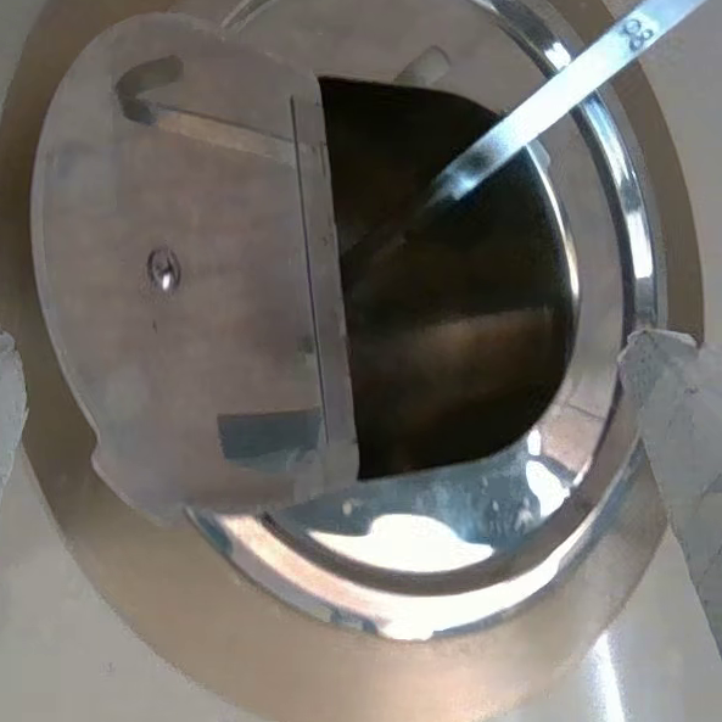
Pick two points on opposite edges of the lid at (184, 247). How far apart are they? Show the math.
Physical size ≈ 14.0 cm
Endpoints: (160, 14), (212, 509)
Size in the image = √((212 - 160)² + (509 - 14)²) = 498 px
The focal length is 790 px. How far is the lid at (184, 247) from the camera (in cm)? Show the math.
Depth = focal length · physical size / size in the image = 790 · 14.0 / 498 = 22.2 cm
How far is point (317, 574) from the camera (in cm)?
25.5
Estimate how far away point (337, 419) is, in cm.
25.4
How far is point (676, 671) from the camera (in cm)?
34.3
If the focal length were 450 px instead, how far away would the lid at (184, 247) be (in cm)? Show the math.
Depth = focal length · physical size / size in the image = 450 · 14.0 / 498 = 12.7 cm
